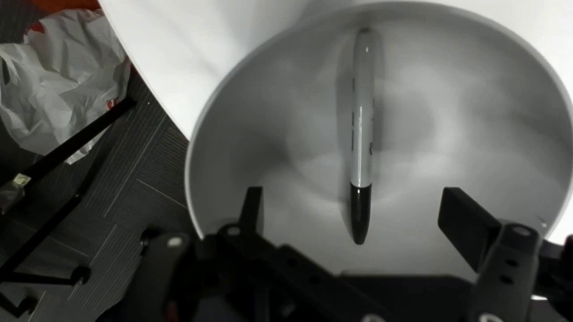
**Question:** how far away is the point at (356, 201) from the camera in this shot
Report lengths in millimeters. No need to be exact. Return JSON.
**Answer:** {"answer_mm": 213}

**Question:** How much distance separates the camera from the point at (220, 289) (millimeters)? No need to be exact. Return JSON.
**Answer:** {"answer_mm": 116}

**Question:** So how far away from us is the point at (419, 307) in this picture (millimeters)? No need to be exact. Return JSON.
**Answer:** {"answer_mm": 83}

